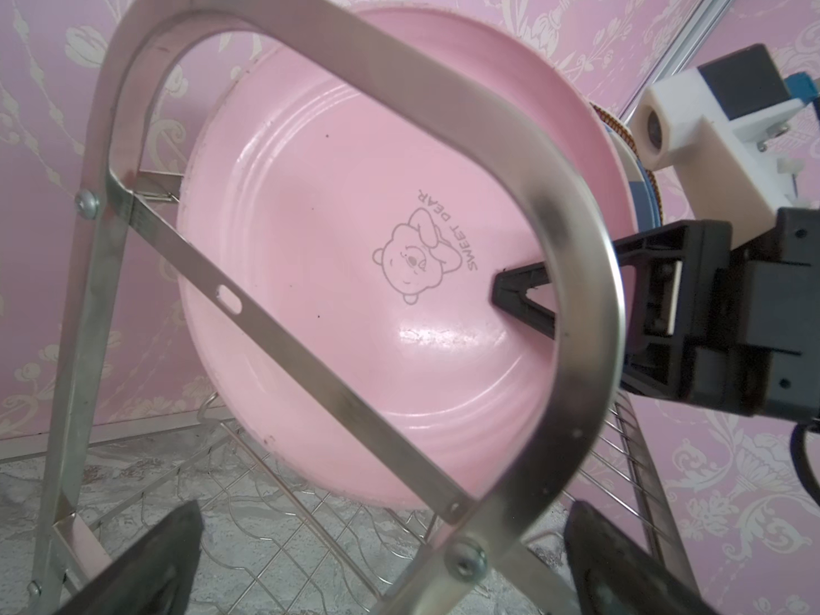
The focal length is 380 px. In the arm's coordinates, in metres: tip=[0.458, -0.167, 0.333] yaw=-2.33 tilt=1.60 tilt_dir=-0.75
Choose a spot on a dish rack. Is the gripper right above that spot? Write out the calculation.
Dish rack: pixel (440, 556)
Spot straight below the gripper: (379, 524)
Offset right in the picture ~ 0.018 m
Offset up in the picture ~ -0.002 m
Picture right, in the arm's axes = (cos(yaw), sin(yaw)) = (cos(-2.33), sin(-2.33)) = (-0.688, -0.725)
Picture up, in the arm's axes = (-sin(yaw), cos(yaw)) = (0.725, -0.688)
Move = offset right * picture right + offset up * picture up = 0.018 * (-0.688, -0.725) + (-0.002) * (0.725, -0.688) = (-0.014, -0.012) m
Target = tip + move = (0.458, -0.167) + (-0.014, -0.012) = (0.444, -0.179) m
Distance to move = sqrt((-0.014)**2 + (-0.012)**2) = 0.018 m
Lined up (within 0.02 m)? 0.018 < 0.02, so yes
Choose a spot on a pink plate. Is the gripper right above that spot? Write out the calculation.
Pink plate: pixel (362, 231)
Spot straight below the gripper: (379, 524)
Offset right in the picture ~ -0.024 m
Offset up in the picture ~ 0.123 m
Picture right, in the arm's axes = (cos(yaw), sin(yaw)) = (cos(-2.33), sin(-2.33)) = (-0.688, -0.725)
Picture up, in the arm's axes = (-sin(yaw), cos(yaw)) = (0.725, -0.688)
Move = offset right * picture right + offset up * picture up = -0.024 * (-0.688, -0.725) + 0.123 * (0.725, -0.688) = (0.106, -0.067) m
Target = tip + move = (0.458, -0.167) + (0.106, -0.067) = (0.564, -0.234) m
Distance to move = sqrt(0.106**2 + (-0.067)**2) = 0.125 m
Lined up (within 0.02 m)? 0.125 >= 0.02, so no
